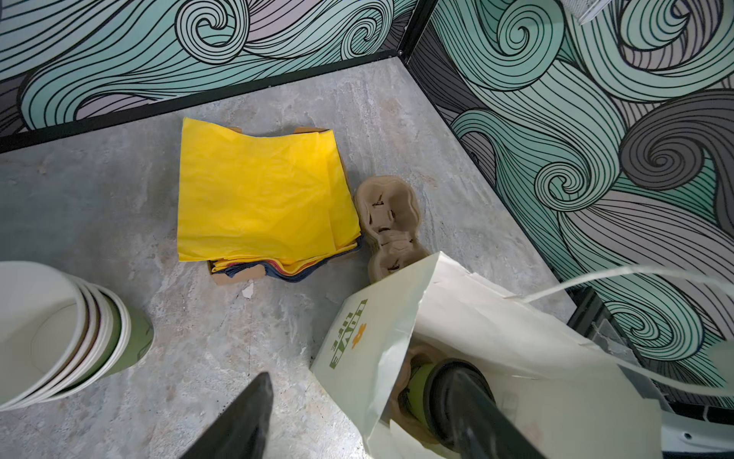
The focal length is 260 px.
camera to pixel (161, 190) distance pls
=> 15.0 inches.
What's the camera depth reading for pixel (149, 295)?
=> 13.2 inches.
Is pixel (468, 99) more than 20 inches from where the picture was taken? Return a boolean.
=> True
Pixel (390, 119) — depth?
=> 22.9 inches.
